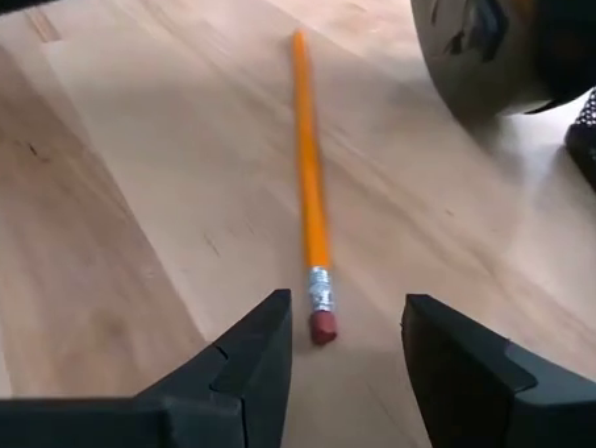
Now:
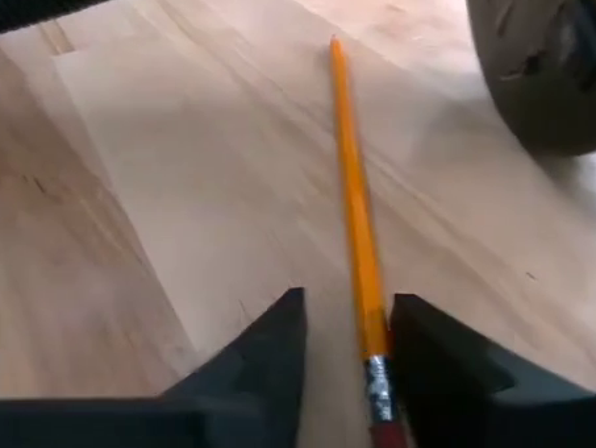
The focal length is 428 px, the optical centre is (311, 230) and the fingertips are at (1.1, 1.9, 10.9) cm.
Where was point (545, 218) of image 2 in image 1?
[471, 174]
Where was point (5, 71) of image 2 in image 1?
out of view
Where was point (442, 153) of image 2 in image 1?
[389, 125]
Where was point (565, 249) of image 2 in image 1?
[485, 198]
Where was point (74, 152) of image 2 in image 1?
[61, 121]
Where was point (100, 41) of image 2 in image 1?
[83, 30]
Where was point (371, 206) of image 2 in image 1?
[322, 166]
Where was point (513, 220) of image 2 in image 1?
[444, 178]
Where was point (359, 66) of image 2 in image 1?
[319, 54]
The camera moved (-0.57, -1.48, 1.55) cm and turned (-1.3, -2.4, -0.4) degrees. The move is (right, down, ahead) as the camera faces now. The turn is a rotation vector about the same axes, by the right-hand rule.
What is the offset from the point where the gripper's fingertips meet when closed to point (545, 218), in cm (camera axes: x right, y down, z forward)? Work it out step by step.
In image 1: (471, 174)
Lens distortion: small
Corrected for the turn = (471, 174) rotated by (1.3, 2.4, 0.4) degrees = (493, 164)
Parallax in y = 164 − 218 = -54 px
Pixels from centre = 164 − 230 = -66 px
Depth = (focal length × move down − pixels from centre × move ahead) ÷ parallax = (428 × (-1.48) − (-66) × 1.55) ÷ (-54) = (-633.44 − (-102.3)) ÷ (-54) = -531.14 ÷ (-54) = 9.8 cm
Right of the camera = (x − centre x) × depth ÷ focal length = (545 − 311) × 9.8 ÷ 428 = 5.4 cm
Down from the camera = (y − centre y) × depth ÷ focal length = (218 − 230) × 9.8 ÷ 428 = -0.3 cm
From the fingertips = (right, down, depth) − fingertips = (5.4, -0.3, 9.8) − (1.1, 1.9, 10.9) = (4.3, -2.2, -1.1) cm
Between the fingers? no
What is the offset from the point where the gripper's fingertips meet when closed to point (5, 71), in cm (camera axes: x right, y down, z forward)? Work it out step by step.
In image 1: out of view, so can't triangulate
Depth by eye ≈ 13.9 cm
Right of the camera ≈ -10.1 cm
Down from the camera ≈ -5.2 cm
From the fingertips = (right, down, depth) − fingertips = (-10.1, -5.2, 13.9) − (1.1, 1.9, 10.9) = (-11.2, -7.1, 3.0) cm
Between the fingers? no
